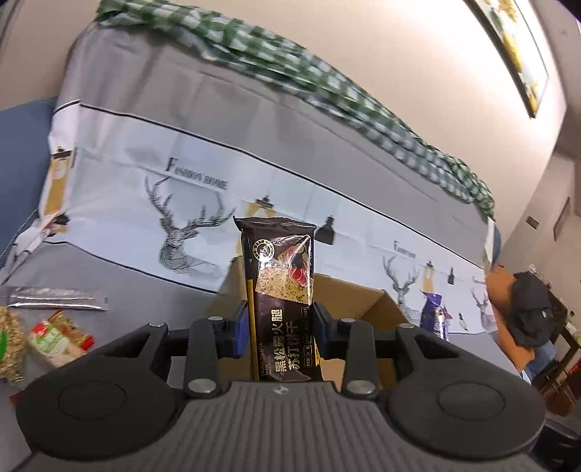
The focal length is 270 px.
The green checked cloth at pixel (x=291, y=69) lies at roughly 492 millimeters from the camera.
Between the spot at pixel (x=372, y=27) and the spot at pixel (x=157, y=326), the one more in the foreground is the spot at pixel (x=157, y=326).
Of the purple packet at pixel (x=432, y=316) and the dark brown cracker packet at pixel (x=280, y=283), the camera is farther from the purple packet.
